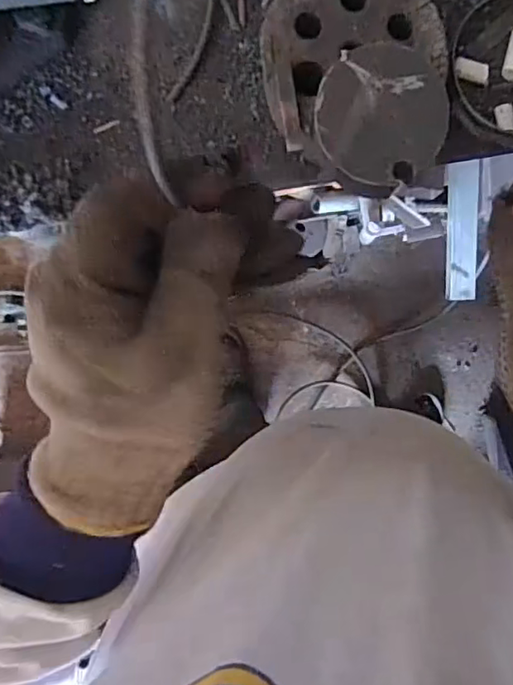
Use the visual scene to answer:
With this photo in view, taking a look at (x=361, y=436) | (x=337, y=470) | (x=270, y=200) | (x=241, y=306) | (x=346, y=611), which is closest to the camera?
(x=346, y=611)

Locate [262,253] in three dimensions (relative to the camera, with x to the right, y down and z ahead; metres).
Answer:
(0.004, -0.036, 0.237)

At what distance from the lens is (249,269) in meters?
0.238

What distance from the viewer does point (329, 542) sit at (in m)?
0.243

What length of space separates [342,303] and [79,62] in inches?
36.89

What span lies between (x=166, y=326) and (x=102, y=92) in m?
0.237

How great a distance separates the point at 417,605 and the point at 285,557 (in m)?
0.058

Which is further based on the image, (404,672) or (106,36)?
(106,36)

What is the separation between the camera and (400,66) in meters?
0.296

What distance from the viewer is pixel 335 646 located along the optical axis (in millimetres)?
200

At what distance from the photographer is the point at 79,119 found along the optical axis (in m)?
0.386

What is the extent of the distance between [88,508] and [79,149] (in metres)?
0.244

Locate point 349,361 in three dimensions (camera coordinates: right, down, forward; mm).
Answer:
(213, 45, 1243)

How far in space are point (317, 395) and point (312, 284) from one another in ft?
0.815

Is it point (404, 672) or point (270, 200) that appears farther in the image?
point (270, 200)

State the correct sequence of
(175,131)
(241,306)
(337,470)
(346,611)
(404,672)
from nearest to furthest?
(404,672) → (346,611) → (337,470) → (175,131) → (241,306)

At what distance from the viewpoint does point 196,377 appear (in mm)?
221

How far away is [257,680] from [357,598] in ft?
0.162

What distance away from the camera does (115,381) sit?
0.216 meters

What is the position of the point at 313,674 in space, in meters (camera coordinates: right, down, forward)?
(0.020, 0.115, 0.191)

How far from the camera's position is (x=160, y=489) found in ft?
0.798

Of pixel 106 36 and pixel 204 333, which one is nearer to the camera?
pixel 204 333

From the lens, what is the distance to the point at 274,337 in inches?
49.30
